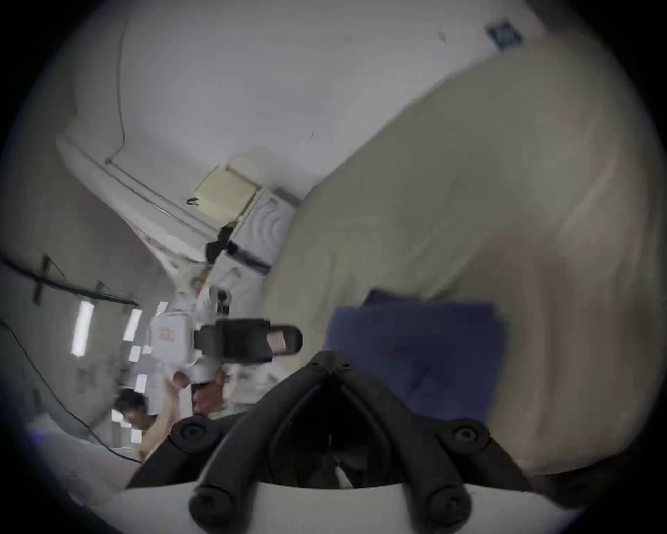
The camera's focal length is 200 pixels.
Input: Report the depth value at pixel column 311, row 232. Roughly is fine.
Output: 81cm
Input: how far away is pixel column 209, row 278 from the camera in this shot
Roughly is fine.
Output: 110cm
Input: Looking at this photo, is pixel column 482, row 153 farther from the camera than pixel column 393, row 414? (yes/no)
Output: yes
